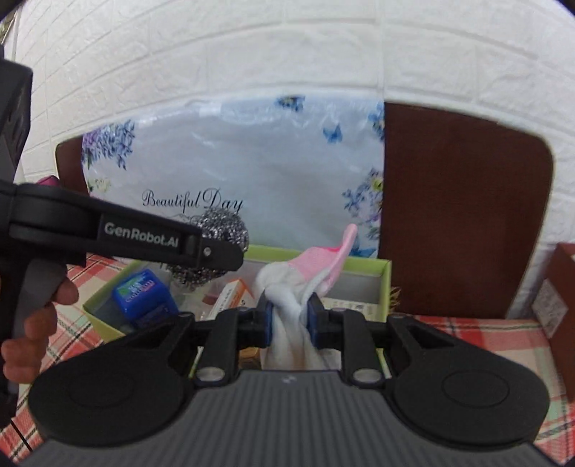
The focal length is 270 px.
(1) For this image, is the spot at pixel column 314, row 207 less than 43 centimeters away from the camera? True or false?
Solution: true
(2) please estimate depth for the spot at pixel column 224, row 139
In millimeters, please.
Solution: 280 millimeters
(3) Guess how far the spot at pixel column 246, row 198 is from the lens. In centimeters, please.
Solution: 30.3 centimeters
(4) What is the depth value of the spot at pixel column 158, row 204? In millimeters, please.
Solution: 349 millimeters
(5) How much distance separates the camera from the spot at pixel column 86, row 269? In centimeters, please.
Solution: 41.5 centimeters
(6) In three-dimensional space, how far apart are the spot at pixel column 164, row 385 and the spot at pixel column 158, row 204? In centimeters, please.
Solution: 34.8 centimeters
